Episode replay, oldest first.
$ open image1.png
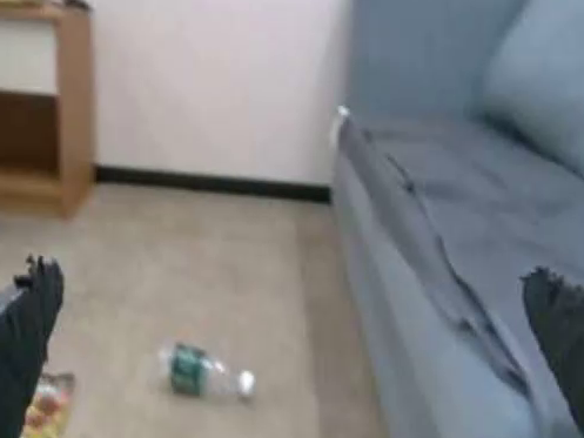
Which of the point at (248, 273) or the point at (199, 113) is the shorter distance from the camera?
the point at (248, 273)
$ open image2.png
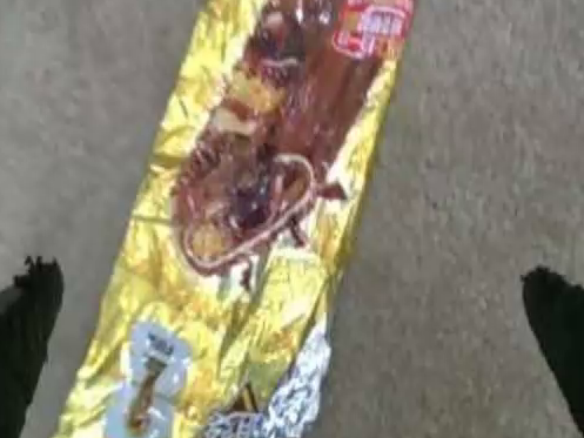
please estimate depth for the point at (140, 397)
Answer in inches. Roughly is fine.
~7 in
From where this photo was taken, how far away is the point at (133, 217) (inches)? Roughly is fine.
~7 in
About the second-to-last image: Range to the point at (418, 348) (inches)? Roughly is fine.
~29 in
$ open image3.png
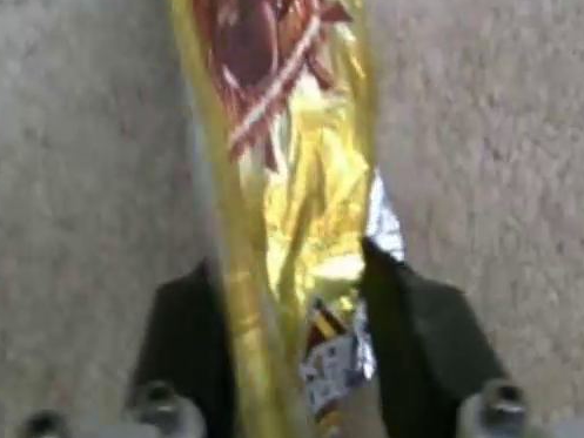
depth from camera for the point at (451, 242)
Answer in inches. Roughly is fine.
~5 in
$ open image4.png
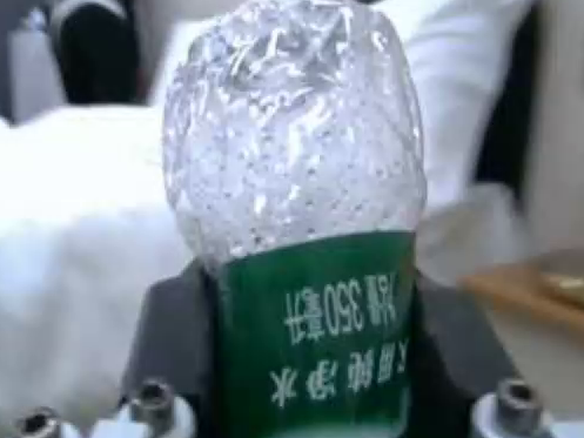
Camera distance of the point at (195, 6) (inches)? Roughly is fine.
~85 in
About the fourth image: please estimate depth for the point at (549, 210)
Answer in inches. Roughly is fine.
~46 in
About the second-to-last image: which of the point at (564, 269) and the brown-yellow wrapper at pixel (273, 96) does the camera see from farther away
the point at (564, 269)
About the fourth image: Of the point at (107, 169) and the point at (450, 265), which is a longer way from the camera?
the point at (450, 265)
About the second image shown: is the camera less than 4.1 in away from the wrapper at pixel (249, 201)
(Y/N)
N
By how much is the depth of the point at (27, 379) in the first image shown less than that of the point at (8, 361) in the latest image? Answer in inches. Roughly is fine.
19 in
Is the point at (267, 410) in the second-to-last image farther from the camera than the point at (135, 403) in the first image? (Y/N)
N
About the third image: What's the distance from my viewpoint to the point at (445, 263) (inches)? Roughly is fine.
~5 in
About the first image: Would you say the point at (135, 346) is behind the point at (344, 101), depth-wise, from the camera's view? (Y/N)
N
